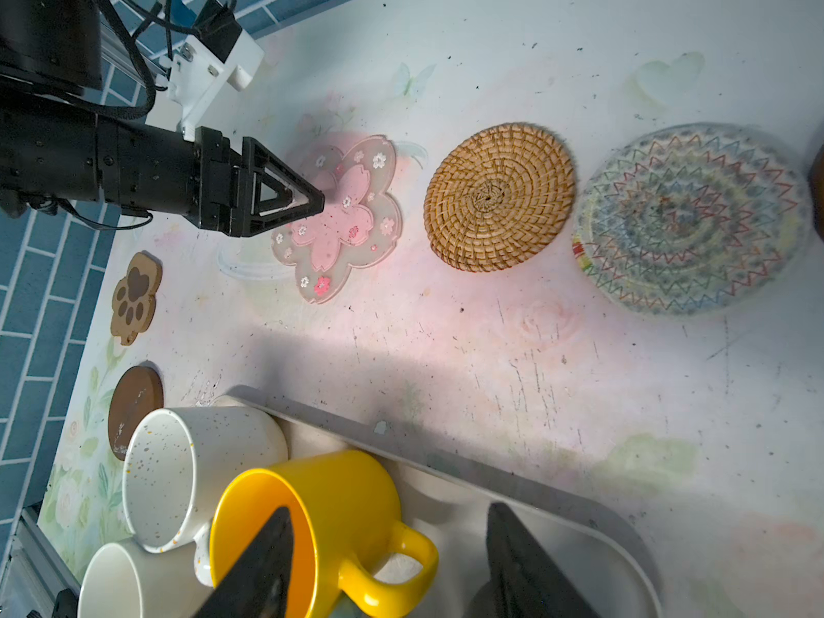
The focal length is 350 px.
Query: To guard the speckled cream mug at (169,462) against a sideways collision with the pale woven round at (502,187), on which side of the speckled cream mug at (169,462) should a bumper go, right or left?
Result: Right
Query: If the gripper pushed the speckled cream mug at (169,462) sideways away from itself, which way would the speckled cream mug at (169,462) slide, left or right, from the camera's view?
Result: Left
